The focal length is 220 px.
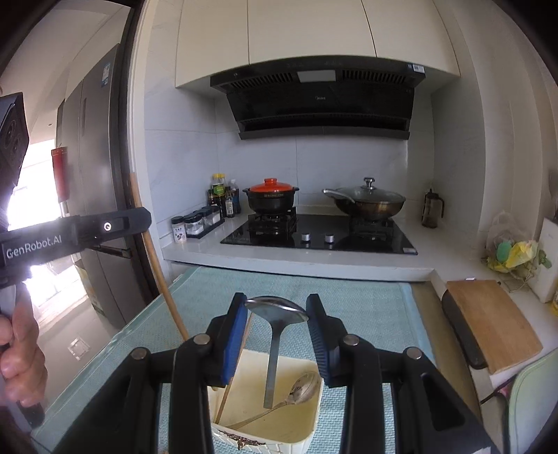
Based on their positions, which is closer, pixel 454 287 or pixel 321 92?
pixel 454 287

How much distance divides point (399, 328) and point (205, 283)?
0.591 meters

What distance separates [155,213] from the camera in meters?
0.773

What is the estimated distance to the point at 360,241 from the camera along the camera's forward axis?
77.2 centimetres

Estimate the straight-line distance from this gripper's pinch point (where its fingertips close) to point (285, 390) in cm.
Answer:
23.0

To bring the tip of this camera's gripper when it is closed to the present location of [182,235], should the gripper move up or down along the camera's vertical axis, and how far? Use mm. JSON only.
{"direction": "up", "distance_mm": 62}

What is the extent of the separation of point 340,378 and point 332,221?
983 mm

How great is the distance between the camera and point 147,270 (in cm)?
80.8

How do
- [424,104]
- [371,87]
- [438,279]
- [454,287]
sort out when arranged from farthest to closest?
[424,104], [371,87], [438,279], [454,287]

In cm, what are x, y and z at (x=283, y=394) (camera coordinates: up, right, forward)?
(-22.9, 1.2, 26.1)

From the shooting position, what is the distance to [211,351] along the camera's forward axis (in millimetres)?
74

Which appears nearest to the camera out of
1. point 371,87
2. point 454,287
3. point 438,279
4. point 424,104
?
point 454,287

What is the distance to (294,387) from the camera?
261 mm

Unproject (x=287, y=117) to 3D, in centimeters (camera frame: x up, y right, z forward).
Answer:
(59.9, 5.8, 91.1)

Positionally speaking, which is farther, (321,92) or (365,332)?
(321,92)

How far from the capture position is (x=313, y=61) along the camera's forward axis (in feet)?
1.913

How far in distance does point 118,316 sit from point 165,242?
2.994ft

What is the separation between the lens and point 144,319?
0.500m

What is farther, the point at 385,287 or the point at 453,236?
the point at 453,236

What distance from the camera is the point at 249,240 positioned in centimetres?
84.3

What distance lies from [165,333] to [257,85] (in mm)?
1011

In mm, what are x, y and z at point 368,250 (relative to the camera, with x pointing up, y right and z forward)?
(-30, 323, 700)

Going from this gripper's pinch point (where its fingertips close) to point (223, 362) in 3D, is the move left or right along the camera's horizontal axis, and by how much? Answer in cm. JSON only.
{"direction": "left", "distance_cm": 2.1}

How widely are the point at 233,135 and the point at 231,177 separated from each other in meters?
0.256

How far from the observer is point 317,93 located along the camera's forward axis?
777 millimetres

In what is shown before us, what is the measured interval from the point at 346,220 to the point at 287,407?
895 mm

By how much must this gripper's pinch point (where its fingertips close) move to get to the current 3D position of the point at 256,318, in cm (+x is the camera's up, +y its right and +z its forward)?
(-15.8, -4.9, 38.9)
